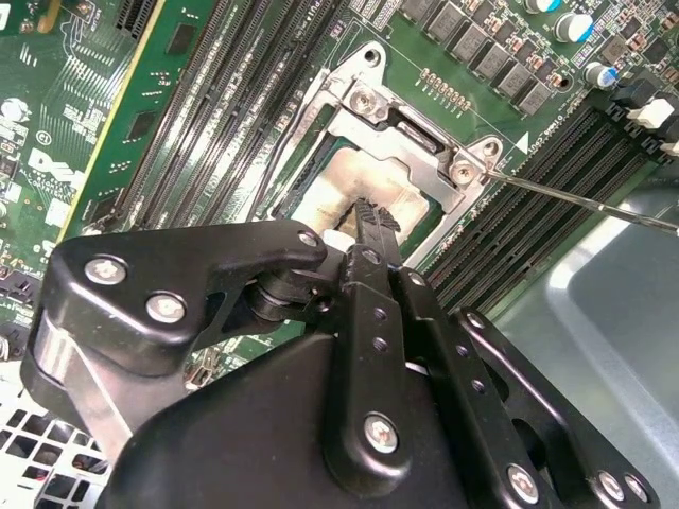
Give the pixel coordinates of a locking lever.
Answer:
(594, 207)

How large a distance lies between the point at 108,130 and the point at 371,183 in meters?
0.087

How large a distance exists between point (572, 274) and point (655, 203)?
41 mm

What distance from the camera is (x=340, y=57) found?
0.140m

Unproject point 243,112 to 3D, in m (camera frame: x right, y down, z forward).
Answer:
(-0.033, -0.049, 0.146)

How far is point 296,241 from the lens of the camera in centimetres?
11.0

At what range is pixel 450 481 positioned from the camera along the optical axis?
0.224 ft

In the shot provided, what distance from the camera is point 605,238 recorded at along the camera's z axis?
0.176 m

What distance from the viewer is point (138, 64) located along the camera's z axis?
10.8cm

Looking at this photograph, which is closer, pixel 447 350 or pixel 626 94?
pixel 447 350

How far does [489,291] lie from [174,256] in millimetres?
150

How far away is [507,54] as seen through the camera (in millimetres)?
135

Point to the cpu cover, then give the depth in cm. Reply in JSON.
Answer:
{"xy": [416, 158], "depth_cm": 15.2}

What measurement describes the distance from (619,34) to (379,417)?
0.151 m

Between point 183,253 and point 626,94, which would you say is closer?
point 183,253

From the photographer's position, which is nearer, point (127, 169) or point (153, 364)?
point (153, 364)

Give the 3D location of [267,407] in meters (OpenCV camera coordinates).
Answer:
(-0.011, 0.024, 0.065)

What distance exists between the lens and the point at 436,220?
16.9cm

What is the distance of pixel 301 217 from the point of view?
16.1cm
